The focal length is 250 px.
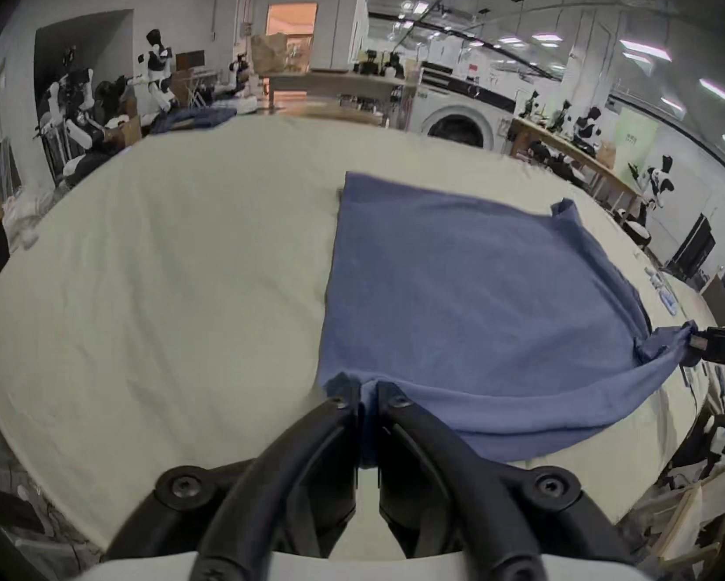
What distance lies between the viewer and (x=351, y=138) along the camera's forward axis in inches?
24.52

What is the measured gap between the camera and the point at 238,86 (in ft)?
7.712

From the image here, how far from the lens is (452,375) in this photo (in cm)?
20.8

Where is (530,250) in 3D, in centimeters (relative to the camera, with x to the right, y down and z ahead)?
(27.8, -6.2, 35.0)

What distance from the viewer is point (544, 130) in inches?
42.24

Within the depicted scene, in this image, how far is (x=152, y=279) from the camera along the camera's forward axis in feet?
0.717

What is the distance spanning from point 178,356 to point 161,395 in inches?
1.51

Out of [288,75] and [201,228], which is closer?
[201,228]

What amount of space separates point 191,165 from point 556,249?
29.33 inches

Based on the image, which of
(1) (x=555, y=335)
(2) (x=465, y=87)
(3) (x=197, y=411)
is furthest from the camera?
(2) (x=465, y=87)

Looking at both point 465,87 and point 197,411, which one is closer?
point 197,411

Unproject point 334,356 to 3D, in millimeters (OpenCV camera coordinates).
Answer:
(-23, 56, 206)

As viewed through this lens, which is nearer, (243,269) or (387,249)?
(243,269)

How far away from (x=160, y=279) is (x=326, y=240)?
205 millimetres

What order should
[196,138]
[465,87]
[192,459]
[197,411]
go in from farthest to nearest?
[465,87] > [196,138] > [197,411] > [192,459]

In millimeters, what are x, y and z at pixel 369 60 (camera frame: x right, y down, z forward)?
(62, -2269, 1777)

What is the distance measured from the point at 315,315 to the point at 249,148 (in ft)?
1.570

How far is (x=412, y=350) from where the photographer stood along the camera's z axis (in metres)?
0.220

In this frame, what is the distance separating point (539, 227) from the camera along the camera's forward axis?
40.9cm

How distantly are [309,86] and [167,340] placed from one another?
1493 millimetres

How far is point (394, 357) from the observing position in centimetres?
21.4

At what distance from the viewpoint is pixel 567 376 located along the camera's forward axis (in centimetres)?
21.0

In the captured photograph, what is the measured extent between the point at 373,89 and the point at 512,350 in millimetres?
1479
